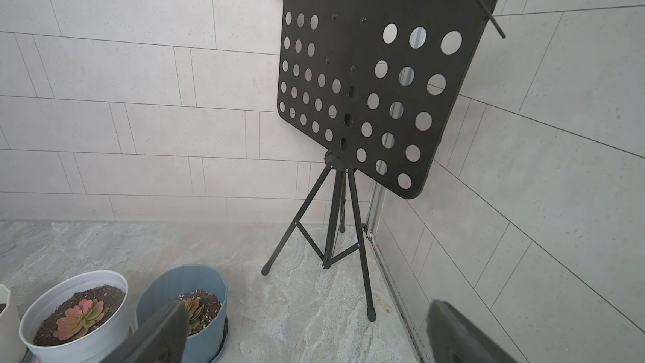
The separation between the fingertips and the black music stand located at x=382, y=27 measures 36.8 cm.
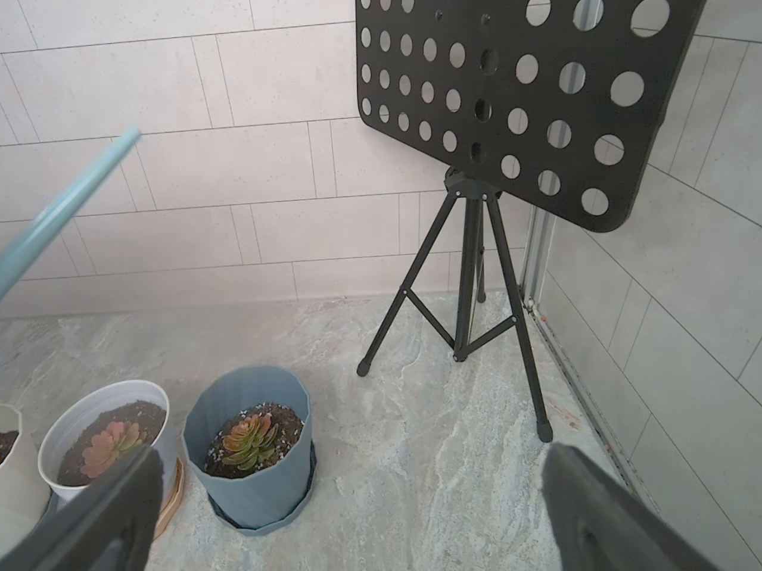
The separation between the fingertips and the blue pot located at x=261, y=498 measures 38.7 cm.
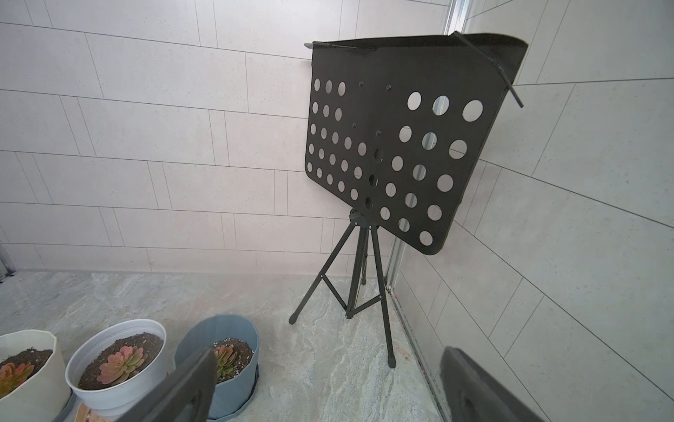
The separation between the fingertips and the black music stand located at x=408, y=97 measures 36.9 cm.
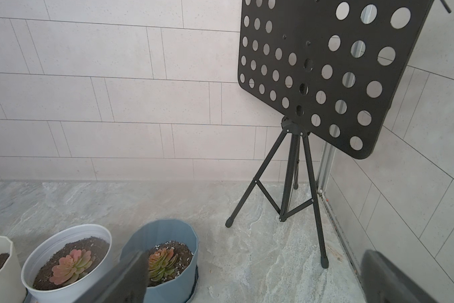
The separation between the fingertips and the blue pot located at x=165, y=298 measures 40.4 cm.
